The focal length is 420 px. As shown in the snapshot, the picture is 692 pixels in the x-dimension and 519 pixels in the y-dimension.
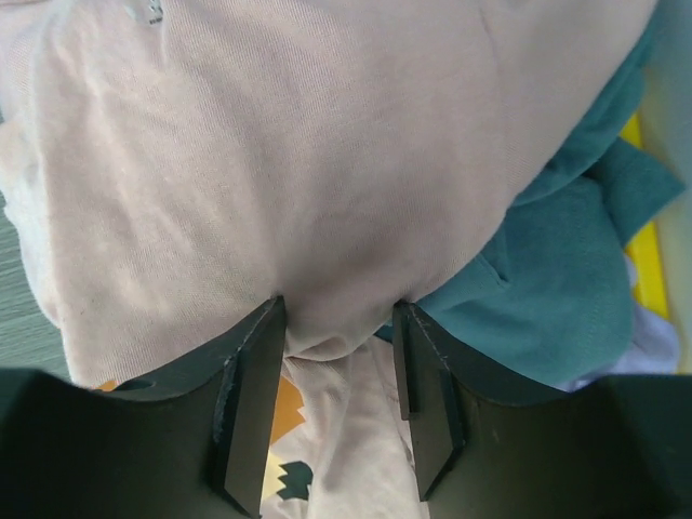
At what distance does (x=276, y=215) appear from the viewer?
0.126 metres

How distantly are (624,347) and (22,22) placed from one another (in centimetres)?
25.7

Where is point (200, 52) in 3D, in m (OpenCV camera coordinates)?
(-0.041, -0.058, 0.118)

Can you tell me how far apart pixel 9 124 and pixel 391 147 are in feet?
0.466

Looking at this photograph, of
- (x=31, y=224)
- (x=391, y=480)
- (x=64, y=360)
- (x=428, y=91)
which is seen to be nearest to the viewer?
(x=428, y=91)

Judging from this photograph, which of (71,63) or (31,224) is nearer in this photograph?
(71,63)

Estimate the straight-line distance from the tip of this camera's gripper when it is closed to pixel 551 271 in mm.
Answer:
85

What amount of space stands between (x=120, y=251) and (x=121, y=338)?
2.7 centimetres

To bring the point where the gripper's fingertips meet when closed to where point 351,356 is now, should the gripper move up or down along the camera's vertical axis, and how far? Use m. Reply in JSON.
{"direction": "down", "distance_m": 0.023}

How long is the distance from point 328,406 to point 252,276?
2.43 inches

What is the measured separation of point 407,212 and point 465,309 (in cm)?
5.5

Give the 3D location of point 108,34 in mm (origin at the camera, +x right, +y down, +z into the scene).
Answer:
(-70, -66, 123)

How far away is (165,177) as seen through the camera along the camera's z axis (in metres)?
0.125

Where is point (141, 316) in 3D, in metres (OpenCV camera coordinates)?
(-0.064, 0.018, 0.131)

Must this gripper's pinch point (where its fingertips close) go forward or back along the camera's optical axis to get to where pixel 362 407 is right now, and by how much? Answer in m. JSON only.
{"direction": "forward", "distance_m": 0.022}

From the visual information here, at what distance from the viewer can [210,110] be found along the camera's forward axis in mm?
120

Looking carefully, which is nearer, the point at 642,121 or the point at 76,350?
the point at 76,350

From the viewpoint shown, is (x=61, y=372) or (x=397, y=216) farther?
(x=61, y=372)

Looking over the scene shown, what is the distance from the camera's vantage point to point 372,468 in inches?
6.88

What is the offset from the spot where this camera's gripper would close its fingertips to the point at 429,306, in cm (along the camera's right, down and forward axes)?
(3.3, -0.1, 0.6)

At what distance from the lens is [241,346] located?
0.098m

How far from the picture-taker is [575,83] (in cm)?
13.3

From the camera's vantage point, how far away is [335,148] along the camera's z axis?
0.119 m

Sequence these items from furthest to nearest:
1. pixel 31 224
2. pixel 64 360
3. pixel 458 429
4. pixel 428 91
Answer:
pixel 64 360 → pixel 31 224 → pixel 428 91 → pixel 458 429

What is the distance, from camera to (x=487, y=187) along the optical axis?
0.428ft

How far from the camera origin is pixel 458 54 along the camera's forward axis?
0.119m

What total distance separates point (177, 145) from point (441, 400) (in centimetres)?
10.0
